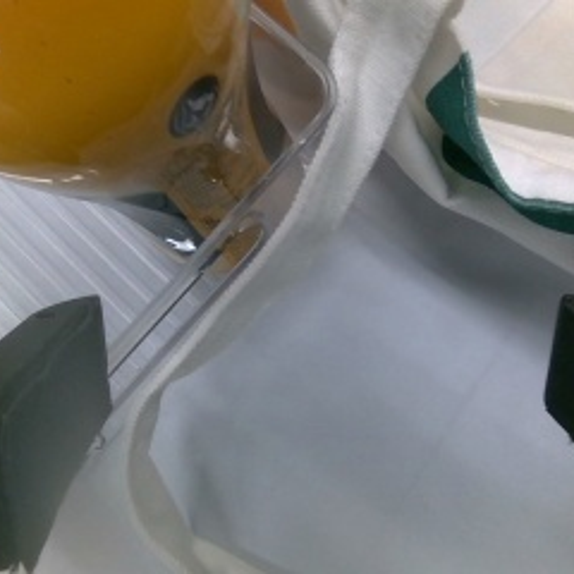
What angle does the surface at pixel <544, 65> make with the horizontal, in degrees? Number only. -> 1
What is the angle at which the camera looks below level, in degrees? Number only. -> 80
